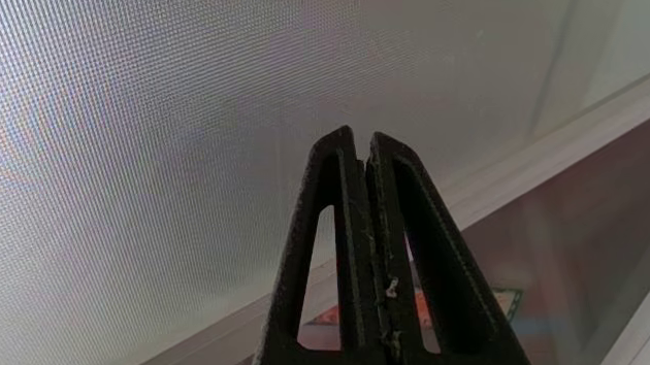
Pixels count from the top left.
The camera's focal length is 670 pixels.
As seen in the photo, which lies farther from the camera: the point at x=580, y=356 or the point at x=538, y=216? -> the point at x=580, y=356
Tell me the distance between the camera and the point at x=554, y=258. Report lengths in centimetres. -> approximately 69.7 centimeters
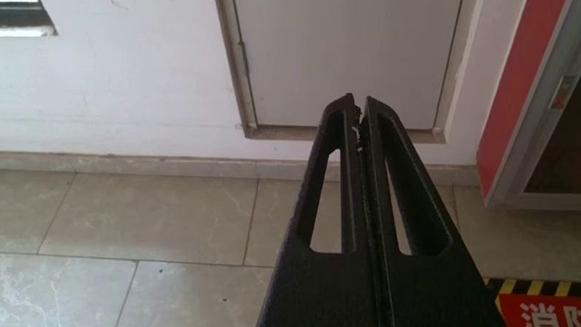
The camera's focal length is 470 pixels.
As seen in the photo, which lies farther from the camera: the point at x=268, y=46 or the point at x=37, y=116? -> the point at x=37, y=116
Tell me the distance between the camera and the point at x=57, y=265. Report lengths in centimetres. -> approximately 136.5 centimeters
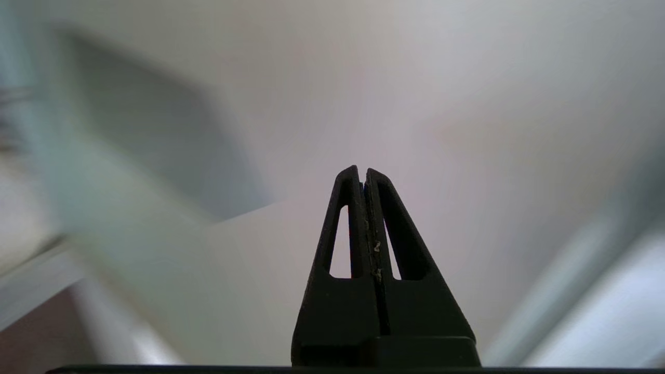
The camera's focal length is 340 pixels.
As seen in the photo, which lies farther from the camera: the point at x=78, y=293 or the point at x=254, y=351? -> the point at x=78, y=293
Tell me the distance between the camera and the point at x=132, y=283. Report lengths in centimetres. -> approximately 45.7 centimeters
